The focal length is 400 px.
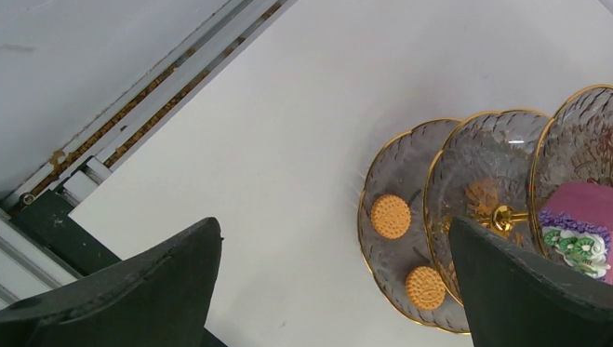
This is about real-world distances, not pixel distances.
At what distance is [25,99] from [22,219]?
12.3 centimetres

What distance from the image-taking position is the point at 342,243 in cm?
44.3

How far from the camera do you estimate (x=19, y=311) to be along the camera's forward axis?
0.072 metres

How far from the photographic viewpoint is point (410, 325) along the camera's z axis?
17.32 inches

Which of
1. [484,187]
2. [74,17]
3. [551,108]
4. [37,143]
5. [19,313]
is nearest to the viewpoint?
[19,313]

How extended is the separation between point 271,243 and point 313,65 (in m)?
0.211

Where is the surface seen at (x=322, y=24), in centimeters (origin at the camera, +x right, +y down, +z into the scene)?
(2.0, -18.0, 48.5)

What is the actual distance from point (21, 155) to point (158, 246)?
1.230 feet

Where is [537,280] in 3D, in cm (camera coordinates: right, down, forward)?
(5.0, 2.3, 8.2)

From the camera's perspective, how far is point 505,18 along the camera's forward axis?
53.7cm

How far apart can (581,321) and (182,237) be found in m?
0.104

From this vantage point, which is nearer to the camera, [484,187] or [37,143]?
[484,187]

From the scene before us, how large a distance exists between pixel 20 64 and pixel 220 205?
0.203m

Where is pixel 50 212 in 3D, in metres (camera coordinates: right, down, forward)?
(-0.250, 0.039, 0.412)

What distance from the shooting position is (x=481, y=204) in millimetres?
296

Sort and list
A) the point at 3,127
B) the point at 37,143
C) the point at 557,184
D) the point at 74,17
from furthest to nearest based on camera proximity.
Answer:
the point at 37,143 > the point at 3,127 > the point at 74,17 > the point at 557,184

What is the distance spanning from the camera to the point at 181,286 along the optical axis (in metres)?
0.113

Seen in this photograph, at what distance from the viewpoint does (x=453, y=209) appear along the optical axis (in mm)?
308

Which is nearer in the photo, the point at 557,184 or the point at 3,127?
the point at 557,184

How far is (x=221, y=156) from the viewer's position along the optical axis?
1.433ft

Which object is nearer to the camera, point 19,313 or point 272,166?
point 19,313

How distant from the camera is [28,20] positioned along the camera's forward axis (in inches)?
12.05

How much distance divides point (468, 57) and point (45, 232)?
1.722 feet
